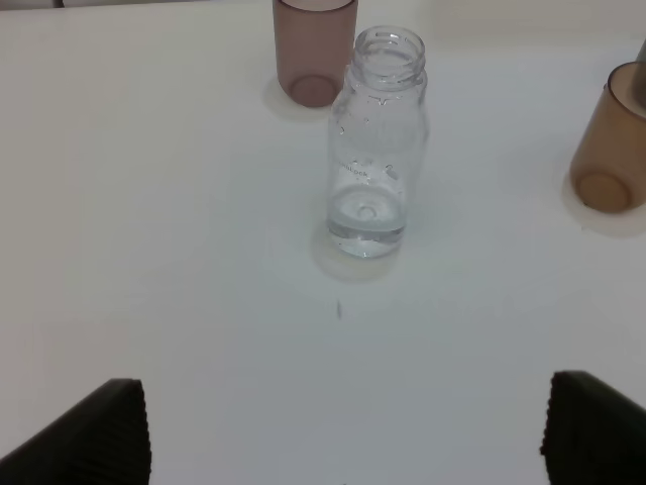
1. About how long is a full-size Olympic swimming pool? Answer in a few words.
50 metres
2. Tell me the distance between the camera and point (x=170, y=190). Answer in mm.
474 millimetres
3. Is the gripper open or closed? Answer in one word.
Open
4. What's the distance from my viewpoint to the bottle at pixel (x=377, y=152) (mm)?
361 millimetres
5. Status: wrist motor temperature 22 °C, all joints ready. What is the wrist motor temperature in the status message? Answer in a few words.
22 °C
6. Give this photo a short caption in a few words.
Clear open bottle on a white surface
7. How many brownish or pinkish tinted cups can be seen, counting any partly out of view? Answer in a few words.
Two cups
8. Is the separation between point (x=154, y=342) and the camera under 200 millimetres? Reply YES or NO.
NO
